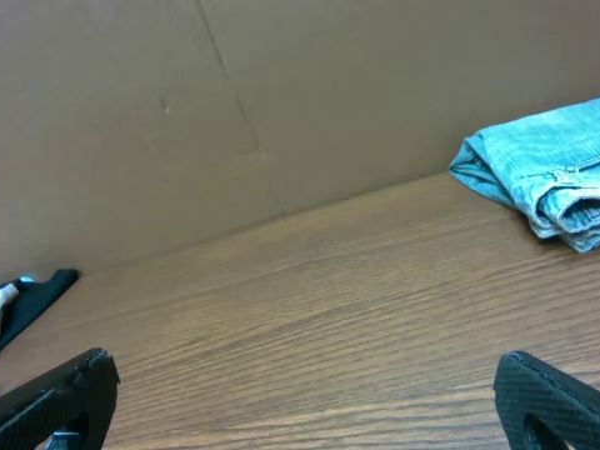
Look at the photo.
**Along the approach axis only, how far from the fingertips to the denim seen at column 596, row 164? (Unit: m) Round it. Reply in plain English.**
0.30 m.

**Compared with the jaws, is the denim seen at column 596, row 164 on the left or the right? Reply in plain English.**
Right, no doubt.

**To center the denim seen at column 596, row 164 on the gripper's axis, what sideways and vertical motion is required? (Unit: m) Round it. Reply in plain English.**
Move the gripper 0.28 m right and 0.04 m down.

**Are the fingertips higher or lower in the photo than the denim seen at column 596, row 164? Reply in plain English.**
In the photo, the fingertips appear lower than the denim seen at column 596, row 164.

